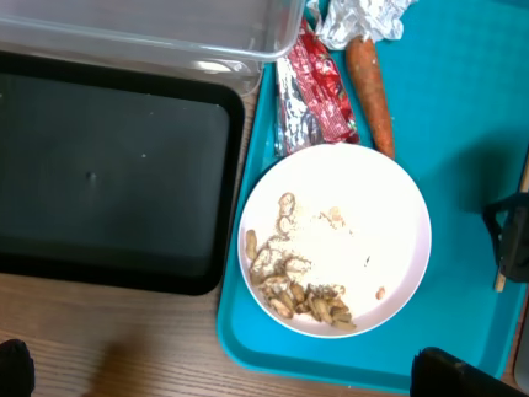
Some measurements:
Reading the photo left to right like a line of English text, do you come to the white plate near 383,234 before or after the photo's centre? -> after
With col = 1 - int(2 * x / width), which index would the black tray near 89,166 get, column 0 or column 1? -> column 1
